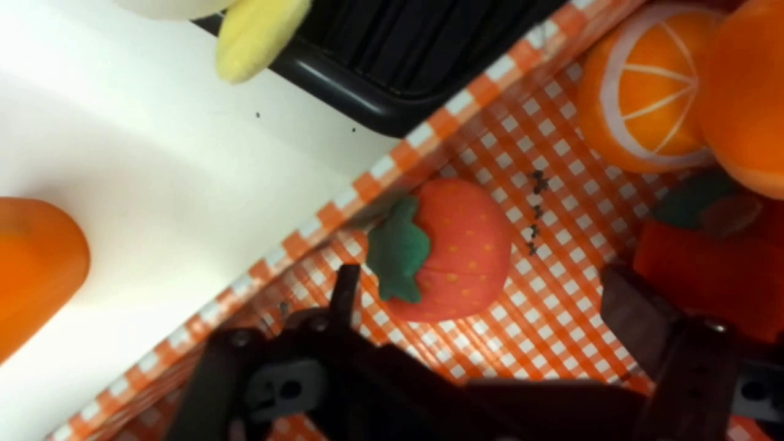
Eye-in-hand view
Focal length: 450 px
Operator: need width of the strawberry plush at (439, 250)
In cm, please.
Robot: roughly 4.8 centimetres
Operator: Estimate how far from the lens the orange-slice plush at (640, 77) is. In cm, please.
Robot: roughly 14.2 centimetres
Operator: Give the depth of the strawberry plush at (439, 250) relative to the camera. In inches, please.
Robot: roughly 5.6 inches
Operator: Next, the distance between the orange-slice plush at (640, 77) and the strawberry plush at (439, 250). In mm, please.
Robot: roughly 84 millimetres
